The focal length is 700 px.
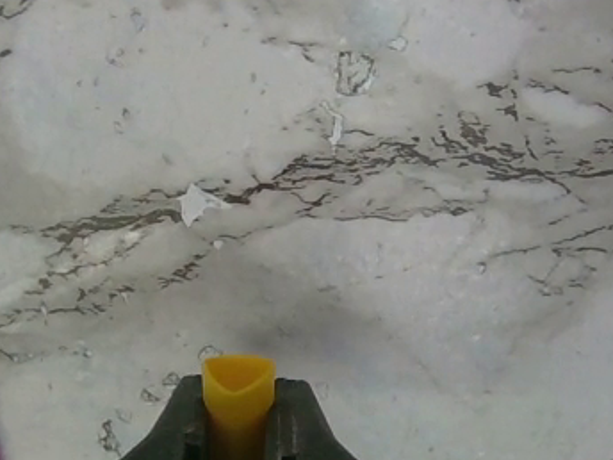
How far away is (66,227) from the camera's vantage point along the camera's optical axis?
15.5cm

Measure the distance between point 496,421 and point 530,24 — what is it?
93 millimetres

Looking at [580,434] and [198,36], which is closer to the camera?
[198,36]

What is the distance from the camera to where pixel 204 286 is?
0.526ft

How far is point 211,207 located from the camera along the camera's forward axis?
155 mm

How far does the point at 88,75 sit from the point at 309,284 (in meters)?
0.065

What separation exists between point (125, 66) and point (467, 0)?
0.069 m

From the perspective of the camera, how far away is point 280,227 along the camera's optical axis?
15.7cm

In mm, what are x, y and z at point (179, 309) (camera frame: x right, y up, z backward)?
(-30, -19, -162)

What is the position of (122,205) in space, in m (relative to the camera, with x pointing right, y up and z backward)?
(-0.041, 0.005, -0.154)

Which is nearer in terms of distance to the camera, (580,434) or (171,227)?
(171,227)

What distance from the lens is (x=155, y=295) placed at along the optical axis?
6.32 inches

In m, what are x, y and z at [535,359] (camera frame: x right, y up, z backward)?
(0.055, -0.031, -0.169)

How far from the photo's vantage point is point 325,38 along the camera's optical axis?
0.145 m

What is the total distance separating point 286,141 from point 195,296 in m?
0.041

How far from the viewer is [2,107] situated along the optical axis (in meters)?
0.146

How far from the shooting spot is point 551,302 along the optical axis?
0.540 feet

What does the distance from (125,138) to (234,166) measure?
2.4 centimetres

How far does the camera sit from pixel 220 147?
151mm

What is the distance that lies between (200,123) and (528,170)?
7.1 centimetres

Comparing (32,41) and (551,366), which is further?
(551,366)
